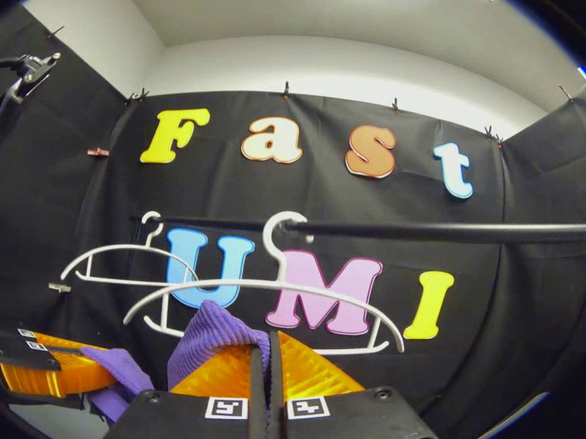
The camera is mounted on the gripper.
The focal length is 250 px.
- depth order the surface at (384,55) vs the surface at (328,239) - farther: The surface at (384,55).
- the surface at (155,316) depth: 744 mm.
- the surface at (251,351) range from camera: 112 mm.
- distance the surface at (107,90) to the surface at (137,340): 1396 mm.
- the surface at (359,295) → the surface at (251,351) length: 705 mm.
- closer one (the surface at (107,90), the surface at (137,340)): The surface at (137,340).
